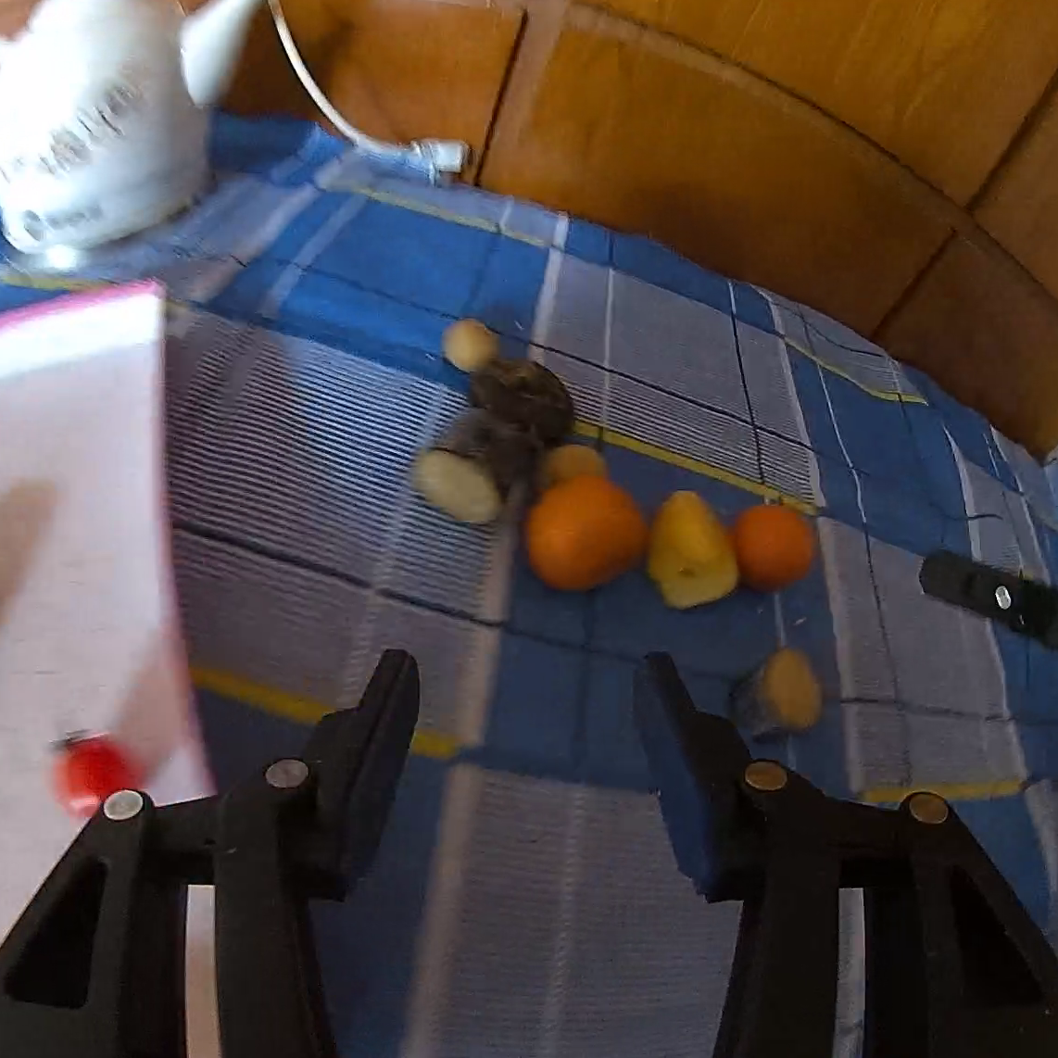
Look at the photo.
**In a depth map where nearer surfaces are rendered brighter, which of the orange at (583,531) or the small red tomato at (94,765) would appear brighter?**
the small red tomato

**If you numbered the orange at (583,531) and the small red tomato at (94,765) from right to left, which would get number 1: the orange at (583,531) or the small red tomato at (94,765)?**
the orange

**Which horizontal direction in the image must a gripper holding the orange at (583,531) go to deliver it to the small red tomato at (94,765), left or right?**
left

